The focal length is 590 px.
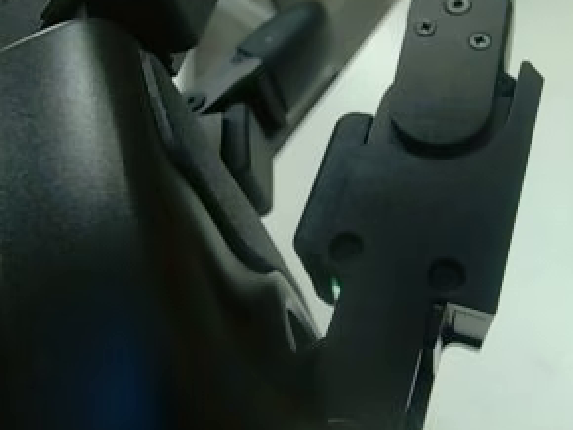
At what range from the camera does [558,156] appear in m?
0.177

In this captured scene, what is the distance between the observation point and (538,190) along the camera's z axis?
17.9 centimetres

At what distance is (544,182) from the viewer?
0.178 metres

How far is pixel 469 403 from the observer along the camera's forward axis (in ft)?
0.575

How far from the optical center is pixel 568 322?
157 millimetres
